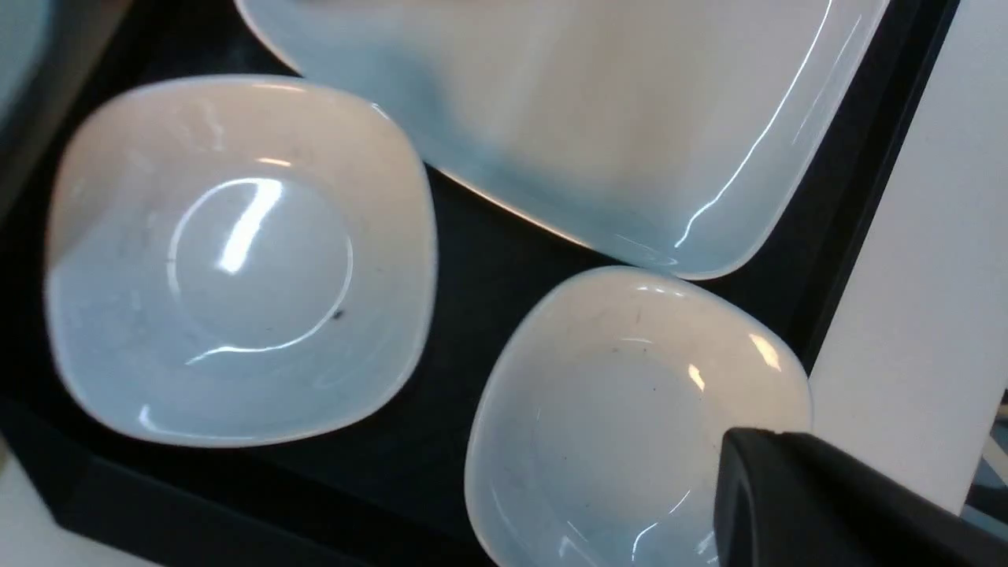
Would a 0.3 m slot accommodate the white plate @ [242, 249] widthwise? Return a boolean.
true
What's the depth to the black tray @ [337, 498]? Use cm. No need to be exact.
Depth: 26 cm.
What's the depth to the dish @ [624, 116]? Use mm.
Around 288 mm.
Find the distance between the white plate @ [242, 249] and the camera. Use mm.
The depth is 261 mm.
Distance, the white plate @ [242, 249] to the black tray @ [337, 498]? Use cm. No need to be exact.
About 10 cm, straight-line.
